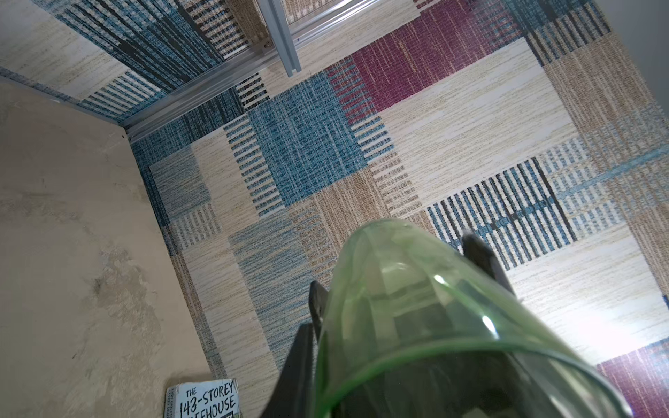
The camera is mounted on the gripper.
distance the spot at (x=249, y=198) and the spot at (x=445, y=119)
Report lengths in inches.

Roughly 16.6in.

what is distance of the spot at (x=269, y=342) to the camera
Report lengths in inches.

The spot at (x=269, y=342) sits about 19.0in away.

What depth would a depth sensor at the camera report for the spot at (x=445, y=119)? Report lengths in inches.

17.8in.

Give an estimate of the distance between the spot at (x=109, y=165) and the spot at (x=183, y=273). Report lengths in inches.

Estimated: 9.3in.

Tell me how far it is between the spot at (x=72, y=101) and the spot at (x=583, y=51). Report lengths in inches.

Roughly 36.0in.

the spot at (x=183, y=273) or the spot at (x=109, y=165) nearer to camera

The spot at (x=109, y=165) is nearer the lens.

